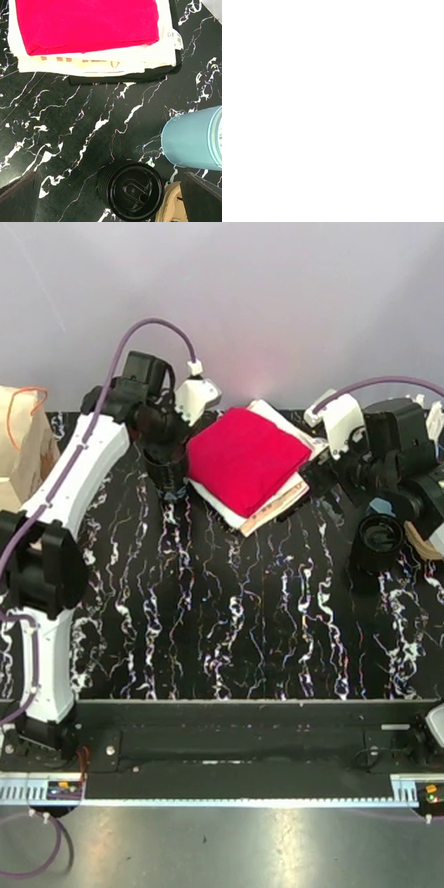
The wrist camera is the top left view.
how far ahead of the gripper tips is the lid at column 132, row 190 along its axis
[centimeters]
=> 11 cm ahead.
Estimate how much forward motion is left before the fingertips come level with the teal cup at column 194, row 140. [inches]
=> The teal cup at column 194, row 140: 7 in.
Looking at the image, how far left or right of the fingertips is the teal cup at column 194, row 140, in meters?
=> About 0.13 m to the right, I think.
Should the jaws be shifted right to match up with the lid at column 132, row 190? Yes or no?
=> Yes.
